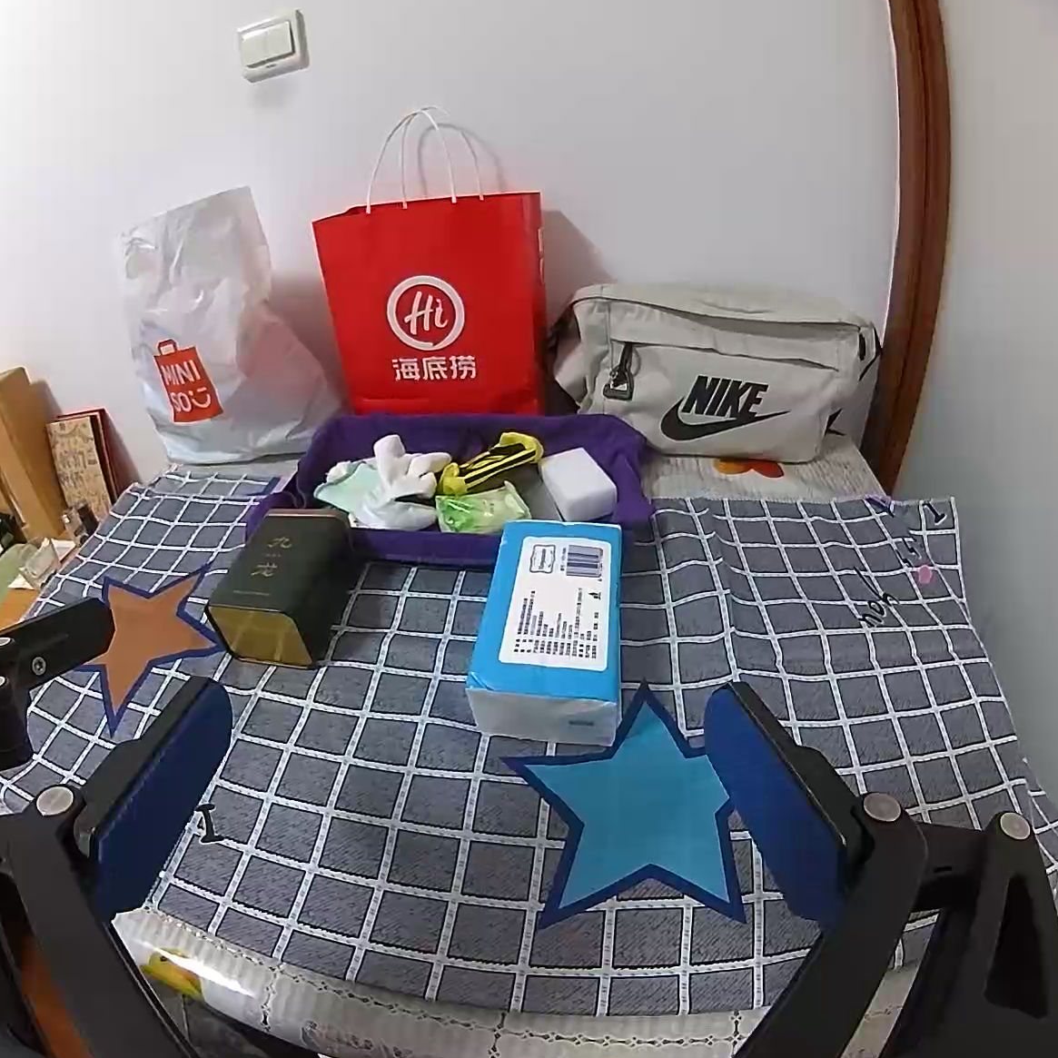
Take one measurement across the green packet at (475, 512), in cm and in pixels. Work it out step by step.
Actual size ≈ 8.0 cm
Edges: (437, 522), (525, 501)
Apparent size = sqrt((525 - 437)^2 + (522 - 501)^2) = 90 px
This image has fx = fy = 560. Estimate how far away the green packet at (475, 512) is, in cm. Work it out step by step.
Depth = focal length * actual size / apparent size = 560 * 8.0 / 90 = 49.8 cm
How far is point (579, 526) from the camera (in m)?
0.410
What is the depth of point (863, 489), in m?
0.514
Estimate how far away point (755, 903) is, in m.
0.223
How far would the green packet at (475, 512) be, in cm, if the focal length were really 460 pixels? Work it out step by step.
Depth = focal length * actual size / apparent size = 460 * 8.0 / 90 = 40.9 cm
